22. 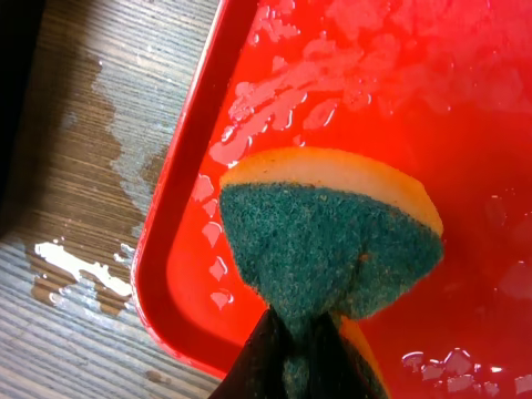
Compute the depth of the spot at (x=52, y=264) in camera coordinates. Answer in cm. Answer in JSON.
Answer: {"value_cm": 22.4}
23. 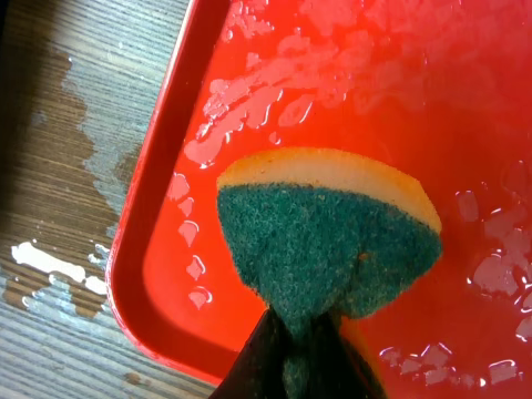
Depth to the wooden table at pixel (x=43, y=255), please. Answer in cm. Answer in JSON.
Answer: {"value_cm": 21.7}
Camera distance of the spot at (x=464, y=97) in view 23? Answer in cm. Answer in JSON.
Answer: {"value_cm": 17.1}
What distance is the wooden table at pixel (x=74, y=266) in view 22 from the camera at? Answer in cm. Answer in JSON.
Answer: {"value_cm": 22.2}
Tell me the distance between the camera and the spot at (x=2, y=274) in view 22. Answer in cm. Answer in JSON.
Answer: {"value_cm": 23.1}
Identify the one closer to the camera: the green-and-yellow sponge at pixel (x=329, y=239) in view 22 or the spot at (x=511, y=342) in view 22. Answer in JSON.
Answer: {"value": "green-and-yellow sponge at pixel (x=329, y=239) in view 22"}
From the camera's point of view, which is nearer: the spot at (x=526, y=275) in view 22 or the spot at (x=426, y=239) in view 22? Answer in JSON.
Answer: {"value": "spot at (x=426, y=239) in view 22"}
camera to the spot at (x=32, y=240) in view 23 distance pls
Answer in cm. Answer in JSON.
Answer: {"value_cm": 21.6}
